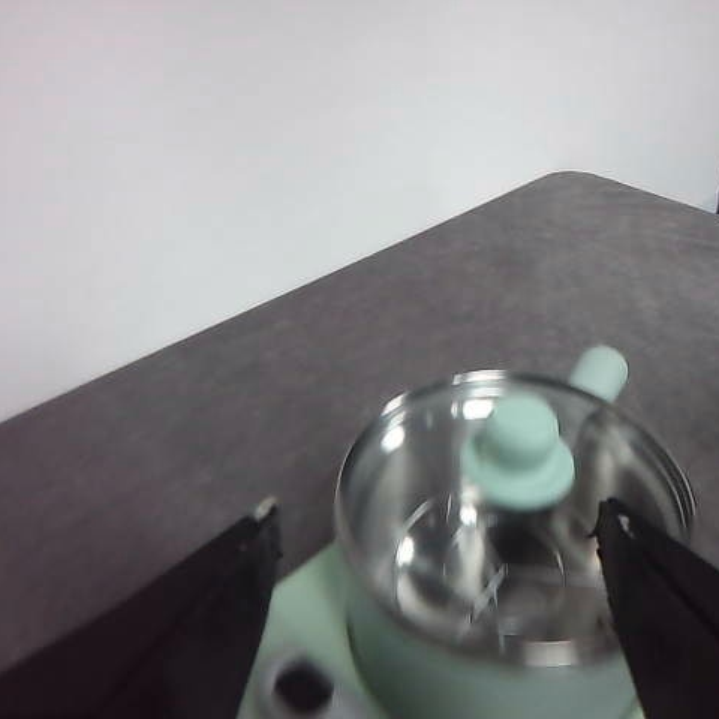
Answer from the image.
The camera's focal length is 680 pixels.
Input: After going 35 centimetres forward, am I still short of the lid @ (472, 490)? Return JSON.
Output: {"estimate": false}
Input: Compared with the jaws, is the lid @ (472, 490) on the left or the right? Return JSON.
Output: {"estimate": "right"}
